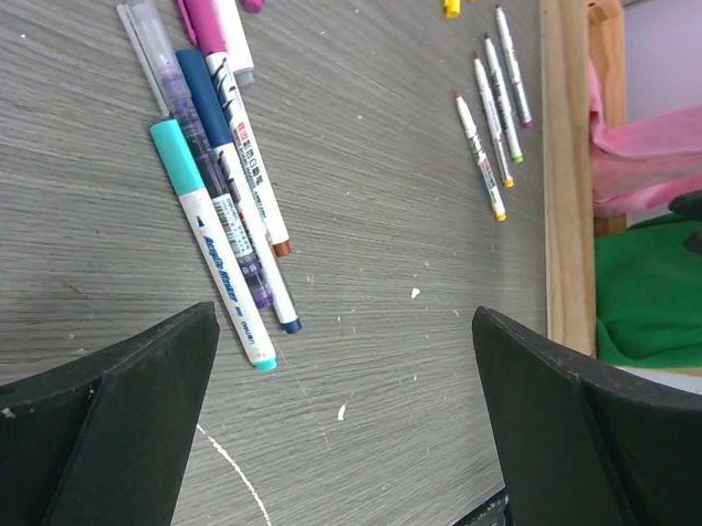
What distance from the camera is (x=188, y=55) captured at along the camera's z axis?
18.4cm

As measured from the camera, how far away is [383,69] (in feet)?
0.992

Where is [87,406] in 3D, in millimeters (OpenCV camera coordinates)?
(-46, 25, 75)

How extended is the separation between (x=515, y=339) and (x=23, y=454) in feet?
0.337

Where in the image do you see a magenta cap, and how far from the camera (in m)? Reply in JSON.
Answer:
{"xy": [207, 20], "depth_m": 0.193}

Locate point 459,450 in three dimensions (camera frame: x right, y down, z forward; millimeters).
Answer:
(92, 160, 367)

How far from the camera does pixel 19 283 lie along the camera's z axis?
14.7cm

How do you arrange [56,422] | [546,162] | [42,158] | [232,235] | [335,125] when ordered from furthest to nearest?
1. [546,162]
2. [335,125]
3. [232,235]
4. [42,158]
5. [56,422]

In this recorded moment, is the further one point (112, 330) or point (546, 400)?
point (112, 330)

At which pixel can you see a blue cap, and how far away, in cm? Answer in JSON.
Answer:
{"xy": [201, 92], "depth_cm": 18.9}

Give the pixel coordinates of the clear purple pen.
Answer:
(190,119)

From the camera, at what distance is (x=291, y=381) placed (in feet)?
0.769

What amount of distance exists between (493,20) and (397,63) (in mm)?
199

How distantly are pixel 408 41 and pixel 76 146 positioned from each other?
25.4cm

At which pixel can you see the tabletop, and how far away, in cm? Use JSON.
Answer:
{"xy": [383, 219], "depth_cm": 29.7}

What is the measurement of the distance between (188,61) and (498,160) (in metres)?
0.334

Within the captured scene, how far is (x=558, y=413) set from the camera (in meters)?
0.089

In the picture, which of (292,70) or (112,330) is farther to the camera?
(292,70)

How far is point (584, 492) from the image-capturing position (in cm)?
7.9

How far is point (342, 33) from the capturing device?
272 millimetres

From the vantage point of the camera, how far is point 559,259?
527mm

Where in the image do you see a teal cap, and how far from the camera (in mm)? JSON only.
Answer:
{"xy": [174, 153], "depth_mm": 180}
